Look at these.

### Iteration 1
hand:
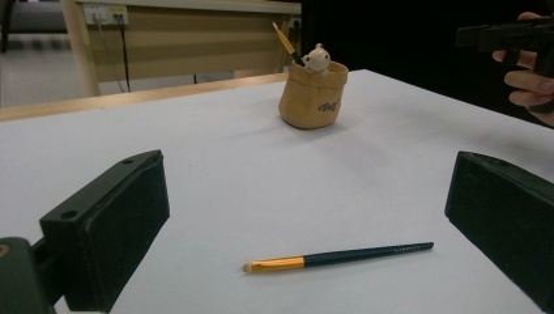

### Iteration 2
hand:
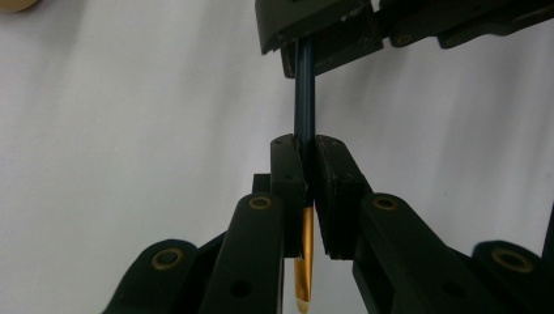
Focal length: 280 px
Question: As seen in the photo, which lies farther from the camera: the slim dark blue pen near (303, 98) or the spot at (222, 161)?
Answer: The spot at (222, 161).

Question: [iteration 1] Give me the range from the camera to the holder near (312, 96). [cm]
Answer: 35.4 centimetres.

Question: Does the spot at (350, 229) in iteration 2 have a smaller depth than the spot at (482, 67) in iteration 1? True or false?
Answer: True.

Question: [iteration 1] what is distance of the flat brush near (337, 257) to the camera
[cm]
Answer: 19.9 centimetres.

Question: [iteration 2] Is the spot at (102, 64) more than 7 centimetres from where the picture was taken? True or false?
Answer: True.

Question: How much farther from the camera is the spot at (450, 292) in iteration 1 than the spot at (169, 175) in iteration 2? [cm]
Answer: 3.0 centimetres.

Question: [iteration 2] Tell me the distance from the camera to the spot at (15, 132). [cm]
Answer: 15.6 centimetres.

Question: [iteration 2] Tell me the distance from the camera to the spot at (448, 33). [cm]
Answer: 10.9 centimetres.

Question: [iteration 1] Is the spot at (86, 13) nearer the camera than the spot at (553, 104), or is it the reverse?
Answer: The spot at (553, 104).

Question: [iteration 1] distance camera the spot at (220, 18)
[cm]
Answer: 161.1 centimetres.

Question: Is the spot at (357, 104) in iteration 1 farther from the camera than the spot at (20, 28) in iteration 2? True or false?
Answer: True.

